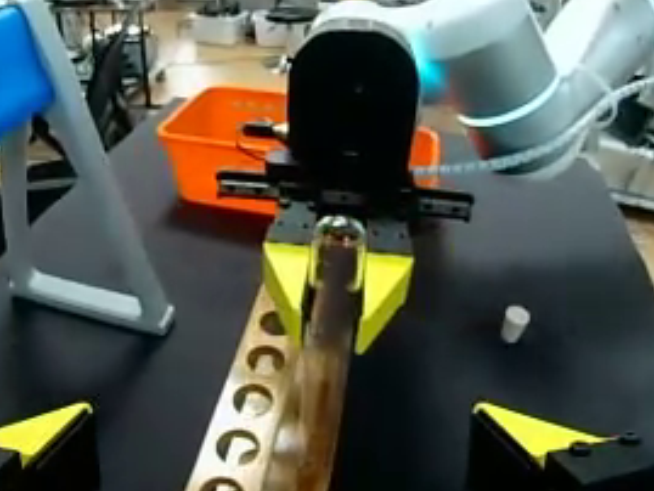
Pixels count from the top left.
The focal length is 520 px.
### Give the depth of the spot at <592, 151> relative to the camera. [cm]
194.9 centimetres.

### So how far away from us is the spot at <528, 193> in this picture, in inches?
25.0 inches.

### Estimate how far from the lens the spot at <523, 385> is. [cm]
39.0 centimetres.

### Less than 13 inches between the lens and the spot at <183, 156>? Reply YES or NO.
NO.

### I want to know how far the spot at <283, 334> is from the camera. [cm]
32.9 centimetres.

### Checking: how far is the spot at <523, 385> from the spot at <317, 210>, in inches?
9.5 inches.

